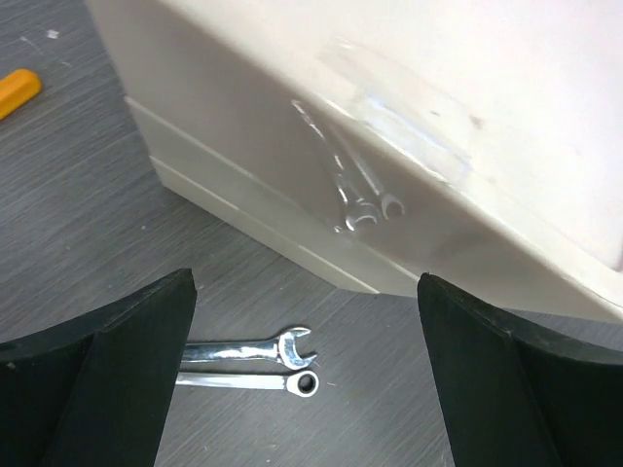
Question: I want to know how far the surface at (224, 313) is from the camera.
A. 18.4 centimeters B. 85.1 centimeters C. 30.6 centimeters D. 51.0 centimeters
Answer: C

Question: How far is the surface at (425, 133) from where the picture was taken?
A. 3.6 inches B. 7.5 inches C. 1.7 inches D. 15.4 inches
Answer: A

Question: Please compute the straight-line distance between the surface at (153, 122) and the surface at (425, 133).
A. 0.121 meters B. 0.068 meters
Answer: A

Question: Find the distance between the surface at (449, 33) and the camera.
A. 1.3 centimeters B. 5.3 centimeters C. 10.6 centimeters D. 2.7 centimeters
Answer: C

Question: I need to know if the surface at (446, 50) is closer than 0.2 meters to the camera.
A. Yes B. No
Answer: A

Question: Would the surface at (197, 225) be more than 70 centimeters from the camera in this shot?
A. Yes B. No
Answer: B

